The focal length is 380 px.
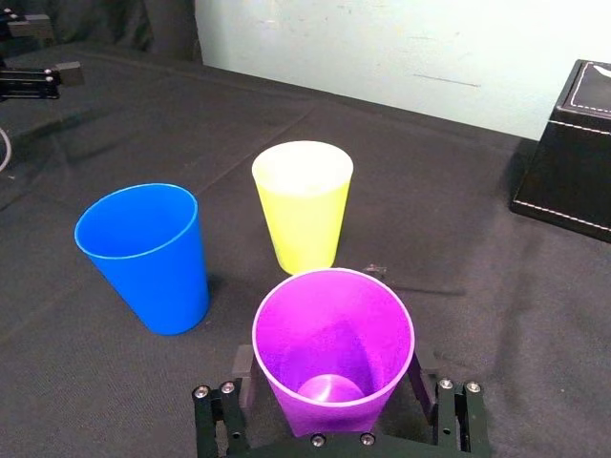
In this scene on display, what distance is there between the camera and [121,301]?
0.865ft

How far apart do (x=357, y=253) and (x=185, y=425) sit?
0.166 m

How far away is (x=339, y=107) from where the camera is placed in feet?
1.624

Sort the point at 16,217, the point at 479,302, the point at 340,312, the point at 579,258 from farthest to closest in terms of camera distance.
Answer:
the point at 16,217 → the point at 579,258 → the point at 479,302 → the point at 340,312

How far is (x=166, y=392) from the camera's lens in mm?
214

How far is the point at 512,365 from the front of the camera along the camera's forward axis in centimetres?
22.3

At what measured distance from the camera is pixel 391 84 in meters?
0.750

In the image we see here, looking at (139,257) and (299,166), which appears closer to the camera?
(139,257)

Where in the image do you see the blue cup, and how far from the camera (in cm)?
(142,256), 18.1 cm

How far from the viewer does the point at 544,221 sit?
31.8cm

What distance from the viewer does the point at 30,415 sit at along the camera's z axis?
0.676 ft

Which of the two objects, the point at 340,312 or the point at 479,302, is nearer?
the point at 340,312

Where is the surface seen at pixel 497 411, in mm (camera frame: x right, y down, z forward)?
(103, 96, 203)

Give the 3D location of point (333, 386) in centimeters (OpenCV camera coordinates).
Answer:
(1.3, 8.1, 20.0)

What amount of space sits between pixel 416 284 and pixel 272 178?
127mm

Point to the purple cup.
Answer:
(331, 347)

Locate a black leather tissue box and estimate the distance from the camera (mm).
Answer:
(573, 153), 275 mm

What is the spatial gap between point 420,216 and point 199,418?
24.7 centimetres

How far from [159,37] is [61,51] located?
0.200m

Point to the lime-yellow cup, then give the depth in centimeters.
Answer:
[302,205], 22.0 centimeters

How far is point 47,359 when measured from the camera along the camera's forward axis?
0.231 m
